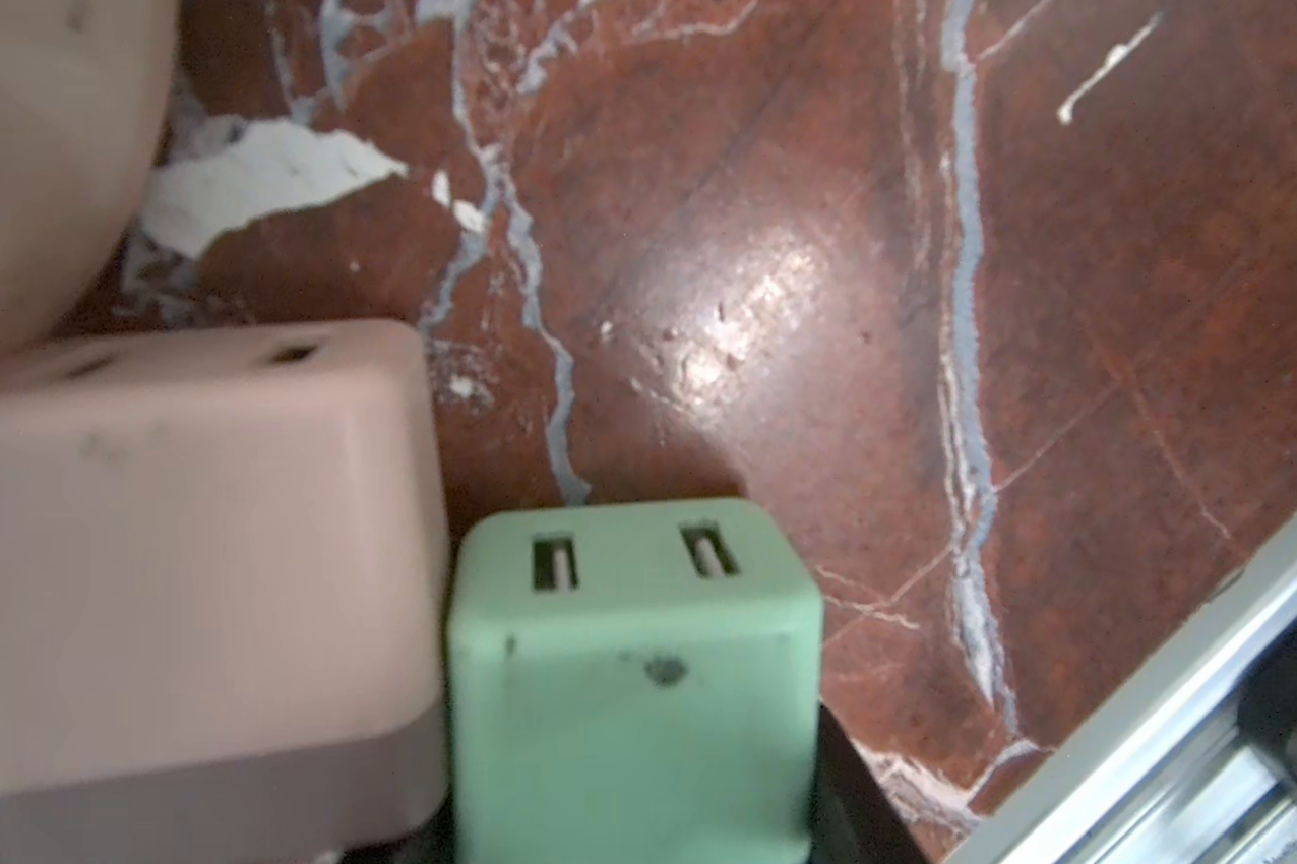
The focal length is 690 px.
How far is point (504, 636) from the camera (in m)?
0.07
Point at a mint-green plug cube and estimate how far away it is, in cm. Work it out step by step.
Position in the image: (638, 621)
Edges: (453, 744), (816, 728)
Apparent span = √((816 − 453)² + (744 − 728)²) = 363 px
Physical span ≈ 3.8 cm
Depth = focal length × physical span ÷ apparent span = 690 × 3.8 ÷ 363 = 7.2 cm
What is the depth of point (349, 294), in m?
0.08
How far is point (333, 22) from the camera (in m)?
0.07
